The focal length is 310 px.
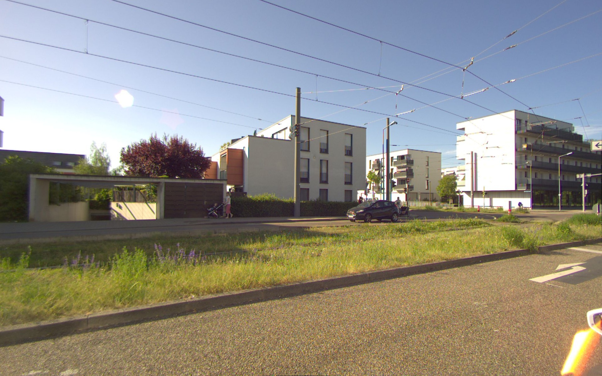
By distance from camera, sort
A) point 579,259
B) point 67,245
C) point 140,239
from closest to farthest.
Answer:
point 579,259 → point 67,245 → point 140,239

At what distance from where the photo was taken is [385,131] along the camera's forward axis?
111ft

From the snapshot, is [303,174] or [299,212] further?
[303,174]

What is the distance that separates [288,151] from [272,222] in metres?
13.3

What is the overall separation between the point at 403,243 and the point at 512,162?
55468 mm

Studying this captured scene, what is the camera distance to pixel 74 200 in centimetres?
2817

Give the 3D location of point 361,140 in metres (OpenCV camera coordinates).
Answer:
(6.39, -5.25, 33.88)

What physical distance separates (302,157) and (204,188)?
11387mm

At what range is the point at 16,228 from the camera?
43.8 feet

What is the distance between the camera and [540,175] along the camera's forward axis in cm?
5723

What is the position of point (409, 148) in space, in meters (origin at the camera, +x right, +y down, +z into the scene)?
(26.15, -9.77, 75.75)

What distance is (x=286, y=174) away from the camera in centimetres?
2883

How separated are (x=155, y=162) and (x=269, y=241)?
20.7m

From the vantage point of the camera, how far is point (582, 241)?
9.87 metres

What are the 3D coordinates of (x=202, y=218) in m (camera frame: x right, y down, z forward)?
(-6.21, 1.69, 18.97)

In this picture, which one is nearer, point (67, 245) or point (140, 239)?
point (67, 245)

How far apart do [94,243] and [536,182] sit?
64.6 m

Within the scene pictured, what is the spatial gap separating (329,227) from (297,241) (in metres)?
4.09

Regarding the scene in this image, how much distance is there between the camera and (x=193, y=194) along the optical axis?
2103 centimetres

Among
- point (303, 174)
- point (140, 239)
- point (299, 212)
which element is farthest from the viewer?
point (303, 174)

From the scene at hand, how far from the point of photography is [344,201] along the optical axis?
27448mm

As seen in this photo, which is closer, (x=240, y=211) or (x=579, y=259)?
(x=579, y=259)

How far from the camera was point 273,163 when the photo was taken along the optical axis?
2814cm
